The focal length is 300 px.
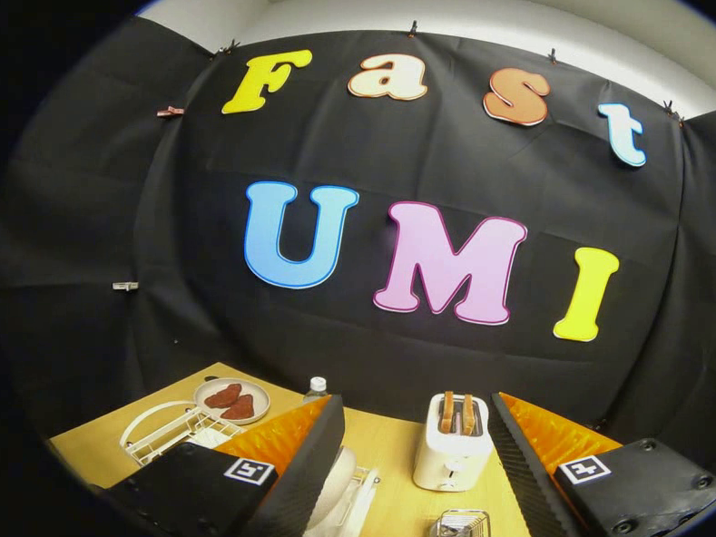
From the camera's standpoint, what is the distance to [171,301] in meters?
0.89

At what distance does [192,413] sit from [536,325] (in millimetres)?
851

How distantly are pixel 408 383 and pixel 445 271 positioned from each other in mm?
353

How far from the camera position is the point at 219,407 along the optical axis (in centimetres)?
58.5

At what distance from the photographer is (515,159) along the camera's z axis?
0.64m

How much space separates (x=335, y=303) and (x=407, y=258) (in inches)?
8.88

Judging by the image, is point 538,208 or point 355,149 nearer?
point 538,208

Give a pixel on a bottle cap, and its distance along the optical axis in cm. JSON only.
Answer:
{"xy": [317, 385], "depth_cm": 49.8}

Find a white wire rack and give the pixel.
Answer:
[162, 433]

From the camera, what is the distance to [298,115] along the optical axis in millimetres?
751

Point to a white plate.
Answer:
(336,484)

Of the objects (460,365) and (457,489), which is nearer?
(457,489)

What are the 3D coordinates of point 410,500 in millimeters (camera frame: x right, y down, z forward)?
(61, 483, 375)

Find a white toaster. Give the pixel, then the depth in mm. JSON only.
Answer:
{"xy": [452, 455], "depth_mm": 365}

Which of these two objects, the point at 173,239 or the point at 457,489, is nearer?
the point at 457,489

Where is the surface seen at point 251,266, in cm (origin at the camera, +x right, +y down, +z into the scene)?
(-30.0, -0.9, 79.9)

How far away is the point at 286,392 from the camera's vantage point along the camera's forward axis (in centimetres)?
74.0

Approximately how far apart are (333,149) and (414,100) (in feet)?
0.88

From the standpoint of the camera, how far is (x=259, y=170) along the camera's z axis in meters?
0.78

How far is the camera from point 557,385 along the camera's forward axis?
0.64 metres

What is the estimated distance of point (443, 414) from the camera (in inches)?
17.96

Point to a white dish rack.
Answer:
(353, 521)

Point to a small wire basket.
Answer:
[456, 534]
